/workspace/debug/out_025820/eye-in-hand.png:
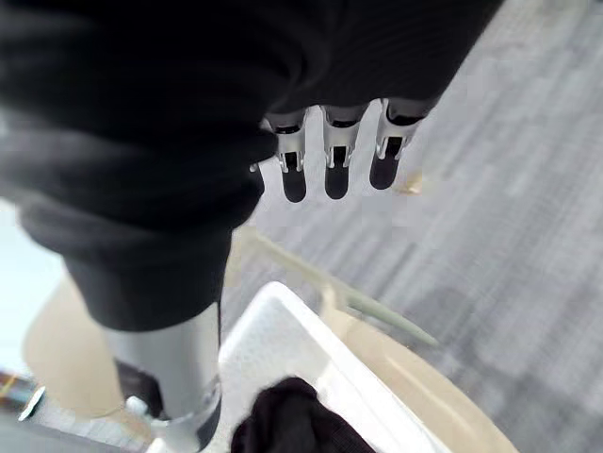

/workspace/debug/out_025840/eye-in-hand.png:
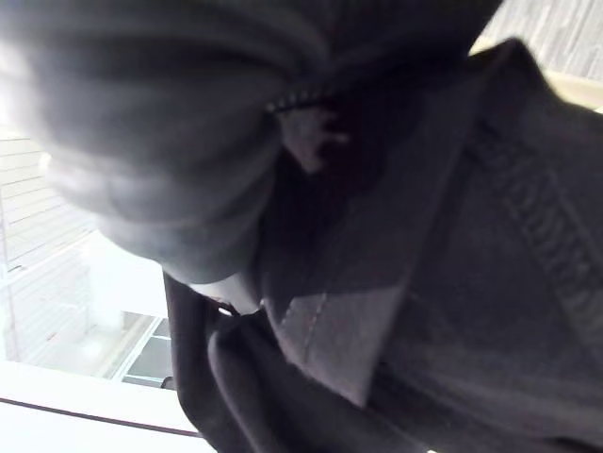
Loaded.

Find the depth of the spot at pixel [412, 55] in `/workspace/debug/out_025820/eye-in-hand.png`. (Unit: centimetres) about 6.9 centimetres
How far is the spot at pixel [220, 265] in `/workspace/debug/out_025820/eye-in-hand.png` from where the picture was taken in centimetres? about 7.3 centimetres
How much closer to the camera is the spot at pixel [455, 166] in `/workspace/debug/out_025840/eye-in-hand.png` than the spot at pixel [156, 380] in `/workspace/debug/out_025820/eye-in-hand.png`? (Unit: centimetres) 2.1 centimetres
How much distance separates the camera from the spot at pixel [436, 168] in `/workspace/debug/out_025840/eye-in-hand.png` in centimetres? about 6.3 centimetres
